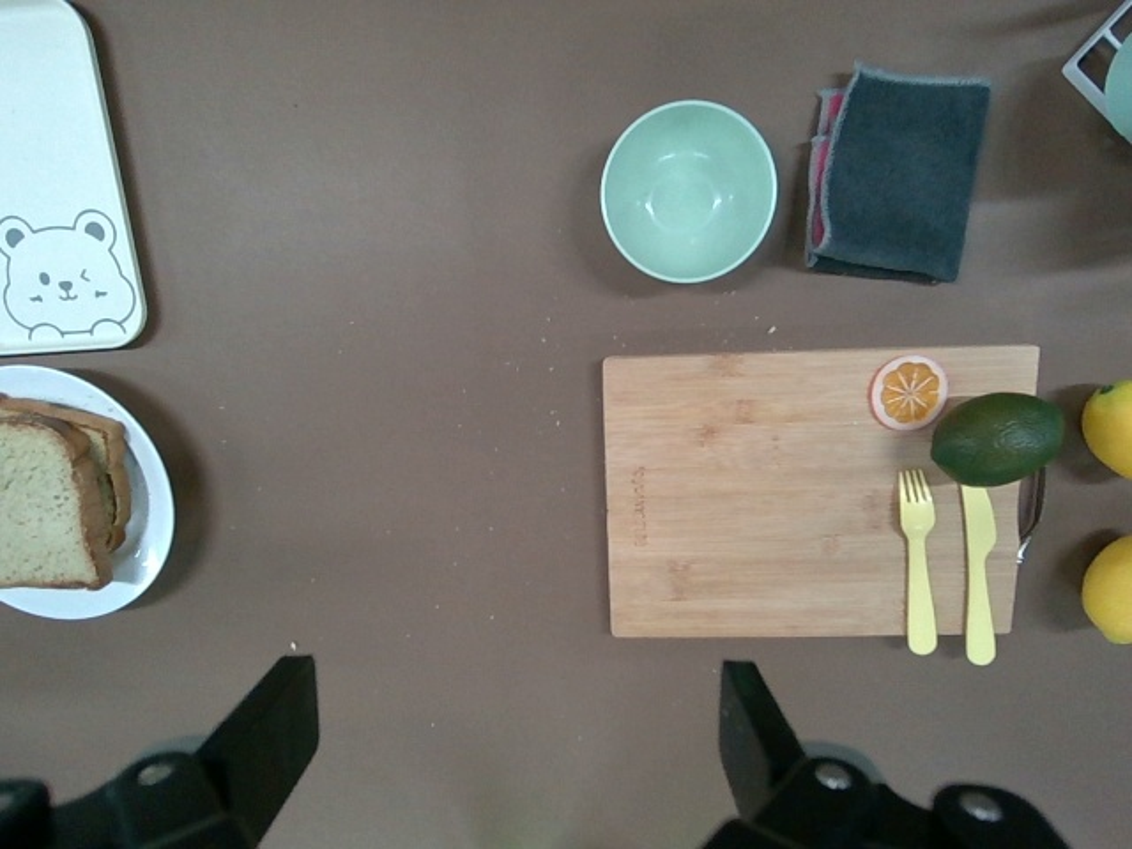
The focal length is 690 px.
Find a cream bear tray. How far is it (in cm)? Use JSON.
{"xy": [68, 260], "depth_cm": 56.3}
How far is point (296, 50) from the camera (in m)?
0.52
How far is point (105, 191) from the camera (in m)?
0.55
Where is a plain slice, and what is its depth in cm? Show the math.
Position in the image: (53, 513)
Edges: (55, 420), (55, 588)
Size in the image = 588 − 420 = 168 px
Physical size ≈ 13.9 cm
Depth = focal length × physical size / size in the image = 690 × 13.9 / 168 = 57.1 cm
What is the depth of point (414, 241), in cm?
54.3
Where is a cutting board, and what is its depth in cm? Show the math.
Position in the image: (752, 464)
Edges: (820, 352), (824, 635)
Size in the image = √((824 − 820)² + (635 − 352)²) = 283 px
Physical size ≈ 23.6 cm
Depth = focal length × physical size / size in the image = 690 × 23.6 / 283 = 57.5 cm
